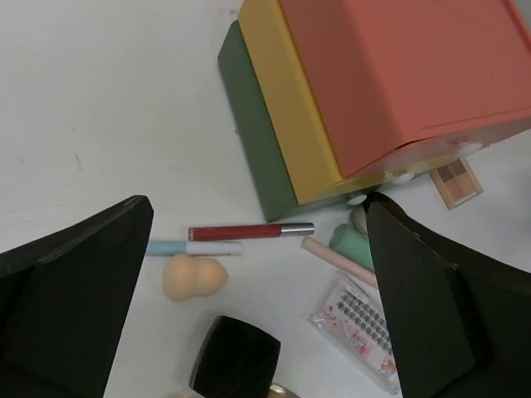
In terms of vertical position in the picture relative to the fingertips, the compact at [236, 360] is further down.
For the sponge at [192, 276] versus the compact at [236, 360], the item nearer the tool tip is the sponge.
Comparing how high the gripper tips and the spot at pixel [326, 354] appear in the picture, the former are higher.
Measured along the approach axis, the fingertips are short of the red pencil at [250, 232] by 0.118 m.
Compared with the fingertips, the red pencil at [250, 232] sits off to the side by 0.017 m to the left.
